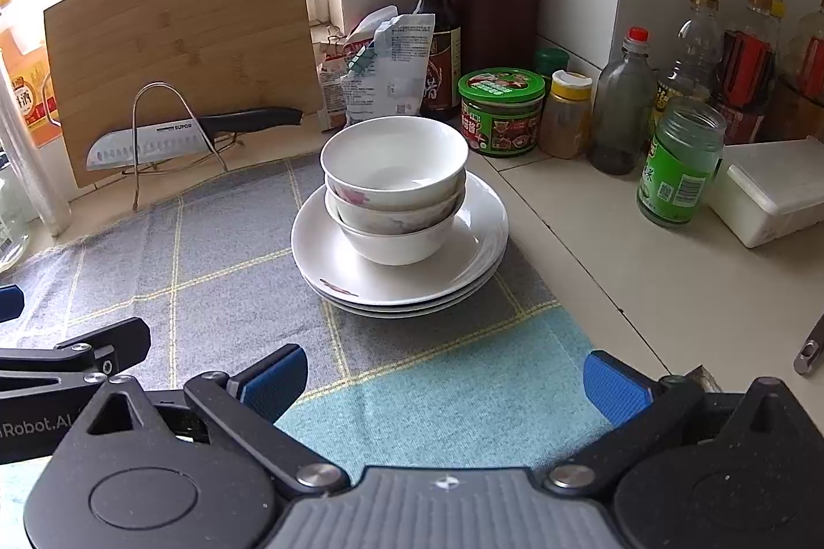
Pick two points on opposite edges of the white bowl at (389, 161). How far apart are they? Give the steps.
Real span ~ 10.6 cm
Edges: (321, 163), (464, 163)
Span in pixels = 464 - 321 = 143 px
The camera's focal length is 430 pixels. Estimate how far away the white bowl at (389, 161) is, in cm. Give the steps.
Depth = focal length * real span / span in pixels = 430 * 10.6 / 143 = 31.9 cm
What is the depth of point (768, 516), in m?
0.04
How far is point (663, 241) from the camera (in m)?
0.40
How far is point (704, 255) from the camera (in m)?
0.39
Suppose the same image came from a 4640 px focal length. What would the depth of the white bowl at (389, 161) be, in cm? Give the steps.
Depth = focal length * real span / span in pixels = 4640 * 10.6 / 143 = 343.9 cm
